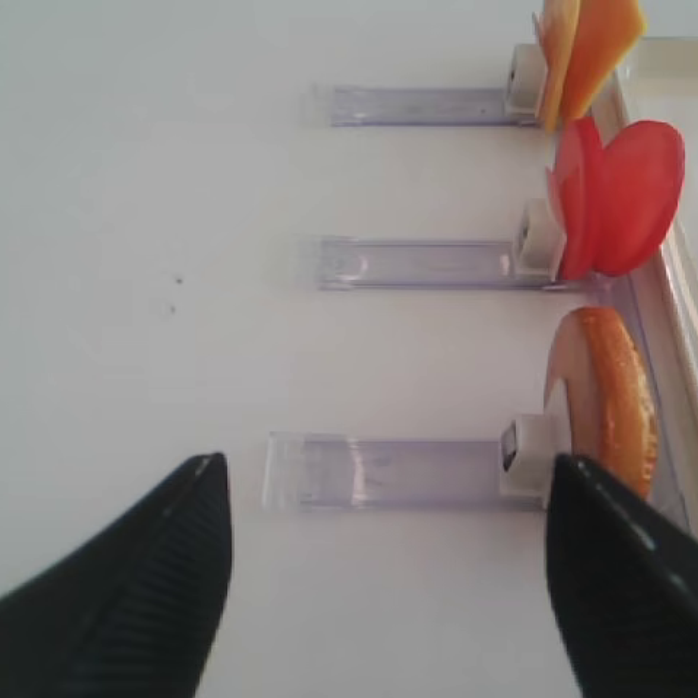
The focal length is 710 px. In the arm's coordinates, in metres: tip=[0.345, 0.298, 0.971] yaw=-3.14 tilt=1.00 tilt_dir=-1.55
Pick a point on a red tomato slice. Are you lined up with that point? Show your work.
Red tomato slice: pixel (646, 159)
Where the gripper would land if lowered straight down: (403, 682)
Error right in the picture ≈ 0.124 m
Error up in the picture ≈ 0.215 m
Picture right, in the arm's axes = (cos(yaw), sin(yaw)) = (cos(-3.14), sin(-3.14)) = (-1.000, -0.002)
Picture up, in the arm's axes = (-sin(yaw), cos(yaw)) = (0.002, -1.000)
Move = error right × picture right + error up × picture up = 0.124 × (-1.000, -0.002) + 0.215 × (0.002, -1.000) = (-0.124, -0.215) m
New position = tip + move = (0.345, 0.298) + (-0.124, -0.215) = (0.221, 0.083) m
Length of the move = √((-0.124)² + (-0.215)²) = 0.248 m
Lined up (within 0.02 m)? 0.248 ≥ 0.02, so no
